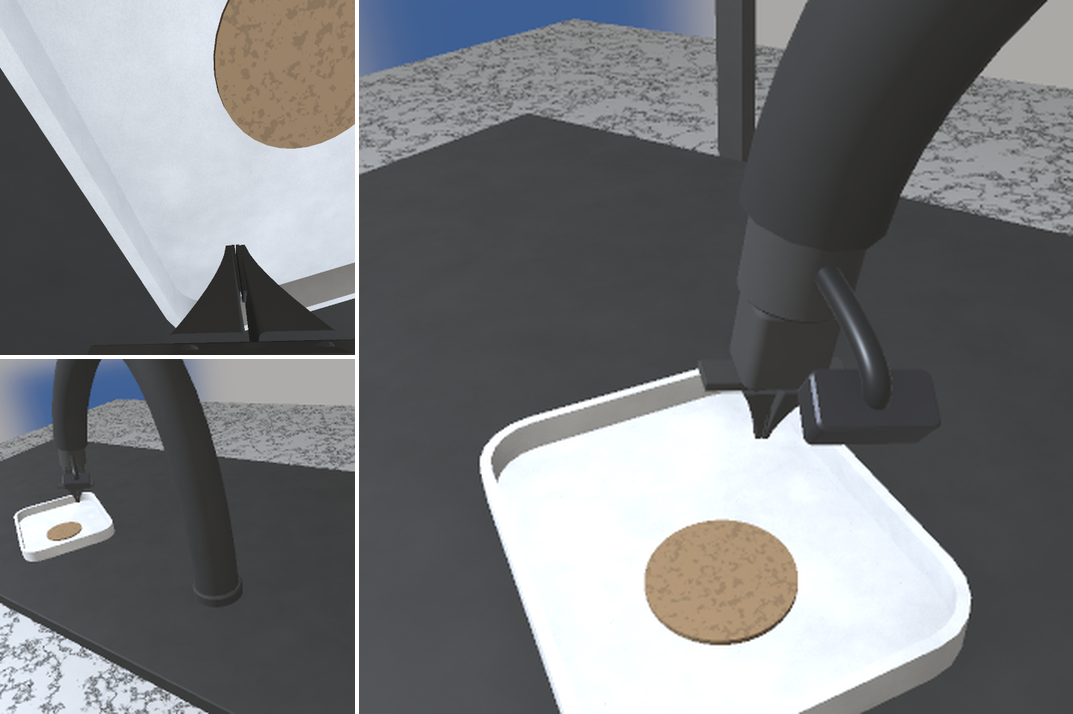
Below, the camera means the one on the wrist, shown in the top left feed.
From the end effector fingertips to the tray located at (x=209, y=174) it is 0.045 m.
